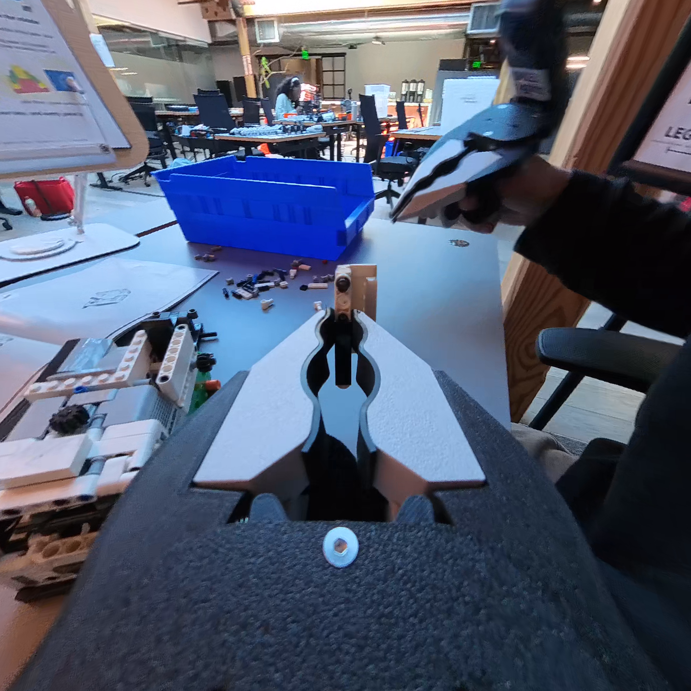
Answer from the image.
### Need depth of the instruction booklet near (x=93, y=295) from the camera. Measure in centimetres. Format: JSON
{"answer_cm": 33.2}

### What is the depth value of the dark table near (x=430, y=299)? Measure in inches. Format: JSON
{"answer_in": 14.0}

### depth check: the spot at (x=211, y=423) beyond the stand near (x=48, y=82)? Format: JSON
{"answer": false}

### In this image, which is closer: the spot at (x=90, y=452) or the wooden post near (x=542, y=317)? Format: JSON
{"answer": "spot at (x=90, y=452)"}

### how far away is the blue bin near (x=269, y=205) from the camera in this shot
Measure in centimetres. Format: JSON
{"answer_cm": 40.3}

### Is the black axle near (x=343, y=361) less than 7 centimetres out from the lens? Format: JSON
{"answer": false}

